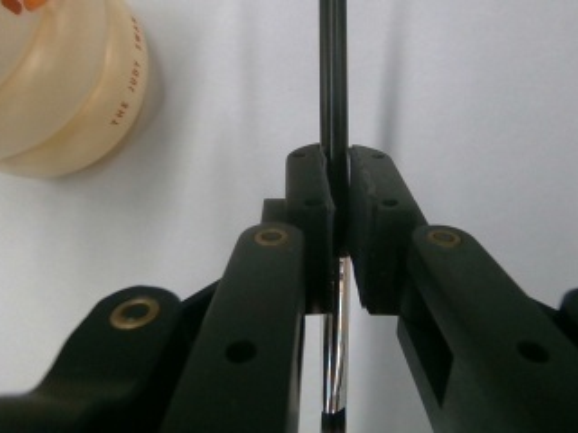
Taking depth into account, the cream jar at pixel (38, 82) and the surface at (280, 313) are 13 centimeters apart.
Taking depth into account, the surface at (147, 273) and the surface at (83, 184) are 6 centimeters apart.
Taking depth into account, the surface at (179, 42) and the surface at (71, 217) are 10 centimeters apart.
Taking depth into account, the surface at (459, 65) and the surface at (445, 386) are 16 centimeters apart.
The range from the camera to the cream jar at pixel (38, 82) is 14 centimeters.
The distance from the camera to the surface at (83, 184) is 20 centimeters.
From the look of it, the surface at (179, 42) is 20 centimeters from the camera.
